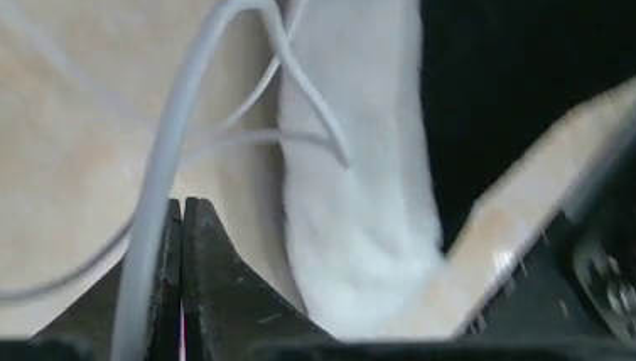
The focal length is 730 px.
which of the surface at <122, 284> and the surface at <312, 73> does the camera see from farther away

The surface at <312, 73>.

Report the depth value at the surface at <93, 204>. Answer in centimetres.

Roughly 24.7 cm.

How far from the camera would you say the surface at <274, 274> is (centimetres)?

Roughly 29.0 cm.

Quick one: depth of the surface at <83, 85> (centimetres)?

Roughly 24.5 cm.

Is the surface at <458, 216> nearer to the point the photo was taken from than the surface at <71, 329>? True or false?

False.

